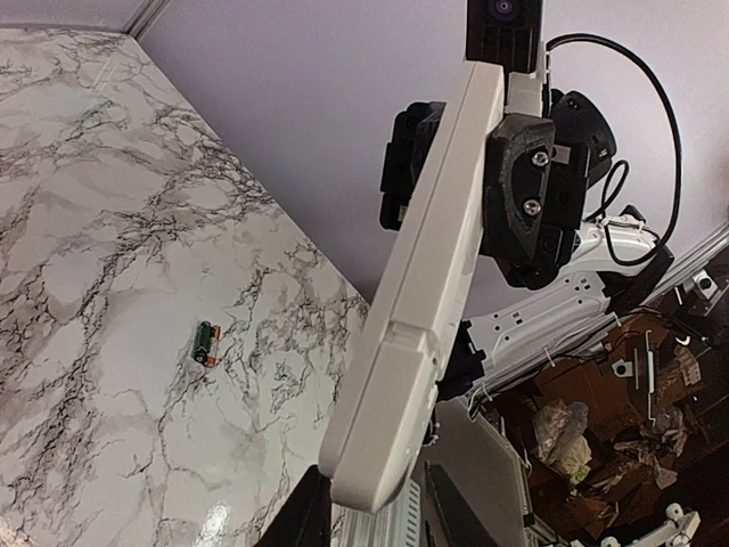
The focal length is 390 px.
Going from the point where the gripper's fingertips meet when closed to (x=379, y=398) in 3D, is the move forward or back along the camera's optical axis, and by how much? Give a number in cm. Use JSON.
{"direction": "back", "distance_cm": 1.8}

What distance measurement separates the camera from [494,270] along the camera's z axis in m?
0.69

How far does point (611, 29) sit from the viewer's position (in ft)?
1.50

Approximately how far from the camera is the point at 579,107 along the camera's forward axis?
8.43 inches

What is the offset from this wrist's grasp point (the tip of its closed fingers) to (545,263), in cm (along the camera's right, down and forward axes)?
(7.9, -6.1, 7.3)

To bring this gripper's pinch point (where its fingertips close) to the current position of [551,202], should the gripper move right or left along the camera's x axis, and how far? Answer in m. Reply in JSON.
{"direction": "right", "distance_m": 0.084}

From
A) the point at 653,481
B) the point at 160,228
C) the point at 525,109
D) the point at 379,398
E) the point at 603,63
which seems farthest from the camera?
the point at 653,481

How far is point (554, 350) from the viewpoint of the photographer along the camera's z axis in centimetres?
71.8

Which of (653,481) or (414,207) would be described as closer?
(414,207)

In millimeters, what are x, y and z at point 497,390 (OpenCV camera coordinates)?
(266, 230, 766)

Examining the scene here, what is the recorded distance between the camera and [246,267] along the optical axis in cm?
45.3

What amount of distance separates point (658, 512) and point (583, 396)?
7.959 ft

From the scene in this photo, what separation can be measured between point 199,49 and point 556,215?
664 millimetres

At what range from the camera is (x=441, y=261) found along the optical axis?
0.09 metres

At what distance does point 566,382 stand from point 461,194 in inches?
98.31

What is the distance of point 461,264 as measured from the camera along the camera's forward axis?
0.304 feet

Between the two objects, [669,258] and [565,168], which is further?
[669,258]

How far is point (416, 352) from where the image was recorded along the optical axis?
3.05 inches

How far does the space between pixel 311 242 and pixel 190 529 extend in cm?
48.2

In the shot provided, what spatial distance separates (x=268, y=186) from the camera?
643mm

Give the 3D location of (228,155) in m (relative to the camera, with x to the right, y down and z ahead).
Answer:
(-0.228, -0.200, 0.561)

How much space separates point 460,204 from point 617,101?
64.4 centimetres

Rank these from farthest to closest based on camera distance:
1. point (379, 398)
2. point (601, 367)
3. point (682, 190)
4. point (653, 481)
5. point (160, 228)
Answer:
point (653, 481), point (601, 367), point (682, 190), point (160, 228), point (379, 398)

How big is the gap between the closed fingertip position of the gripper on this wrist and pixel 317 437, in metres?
0.32

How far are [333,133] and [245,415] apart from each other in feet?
1.50

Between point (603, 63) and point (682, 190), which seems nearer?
point (603, 63)

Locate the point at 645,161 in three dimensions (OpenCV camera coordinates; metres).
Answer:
(0.489, -0.215, 0.545)
